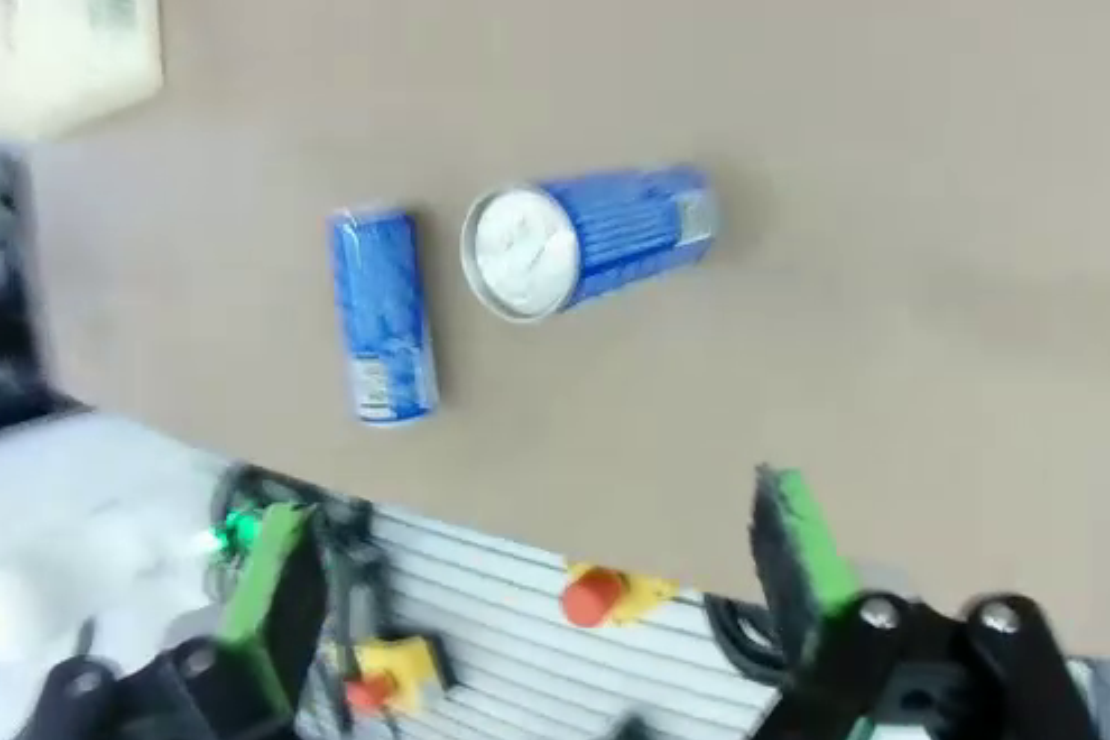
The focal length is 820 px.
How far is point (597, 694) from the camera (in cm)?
67.4
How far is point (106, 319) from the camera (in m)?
0.798
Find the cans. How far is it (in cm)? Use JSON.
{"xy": [382, 315], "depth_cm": 48.3}
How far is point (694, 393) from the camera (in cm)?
42.5
